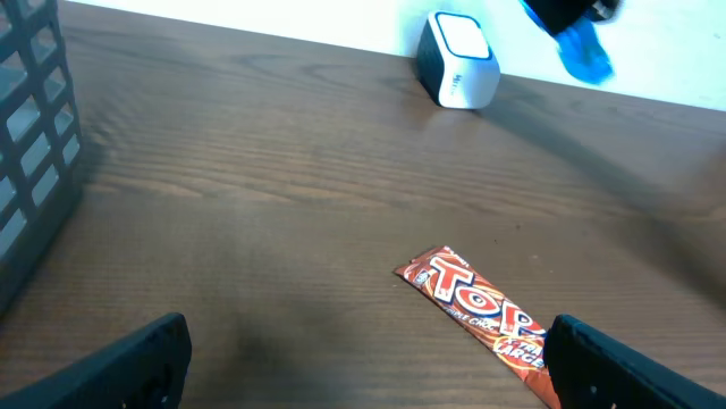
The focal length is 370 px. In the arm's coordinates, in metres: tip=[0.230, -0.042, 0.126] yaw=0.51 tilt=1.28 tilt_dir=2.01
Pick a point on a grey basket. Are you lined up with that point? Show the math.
Grey basket: at (39, 113)
Spot straight below the gripper: below the image
Gap right in the image ≈ -0.167 m
Gap up in the image ≈ 0.128 m
Image right, in the arm's axes = (cos(yaw), sin(yaw)) = (cos(0.51), sin(0.51)) = (0.873, 0.488)
Image up, in the arm's axes = (-sin(yaw), cos(yaw)) = (-0.488, 0.873)
Move = gap right · image right + gap up · image up = -0.167 · (0.873, 0.488) + 0.128 · (-0.488, 0.873) = (-0.208, 0.030) m
Target = tip + move = (0.230, -0.042) + (-0.208, 0.030) = (0.022, -0.012) m
Distance to move = √((-0.208)² + 0.030²) = 0.210 m
Lined up (within 0.02 m)? 0.210 ≥ 0.02, so no
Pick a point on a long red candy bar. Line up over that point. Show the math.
Long red candy bar: at (437, 273)
Spot straight below the gripper: below the image
Gap right in the image ≈ 0.086 m
Gap up in the image ≈ 0.125 m
Image right, in the arm's axes = (cos(yaw), sin(yaw)) = (cos(0.51), sin(0.51)) = (0.873, 0.488)
Image up, in the arm's axes = (-sin(yaw), cos(yaw)) = (-0.488, 0.873)
Move = gap right · image right + gap up · image up = 0.086 · (0.873, 0.488) + 0.125 · (-0.488, 0.873) = (0.014, 0.151) m
Target = tip + move = (0.230, -0.042) + (0.014, 0.151) = (0.244, 0.109) m
Distance to move = √(0.014² + 0.151²) = 0.152 m
Lined up already (within 0.02 m)? 0.152 ≥ 0.02, so no
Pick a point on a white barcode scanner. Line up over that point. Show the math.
White barcode scanner: at (457, 64)
Spot straight below the gripper: below the image
Gap right in the image ≈ 0.134 m
Gap up in the image ≈ 0.414 m
Image right, in the arm's axes = (cos(yaw), sin(yaw)) = (cos(0.51), sin(0.51)) = (0.873, 0.488)
Image up, in the arm's axes = (-sin(yaw), cos(yaw)) = (-0.488, 0.873)
Move = gap right · image right + gap up · image up = 0.134 · (0.873, 0.488) + 0.414 · (-0.488, 0.873) = (-0.085, 0.427) m
Target = tip + move = (0.230, -0.042) + (-0.085, 0.427) = (0.145, 0.385) m
Distance to move = √((-0.085)² + 0.427²) = 0.435 m
Lined up already (within 0.02 m)? 0.435 ≥ 0.02, so no
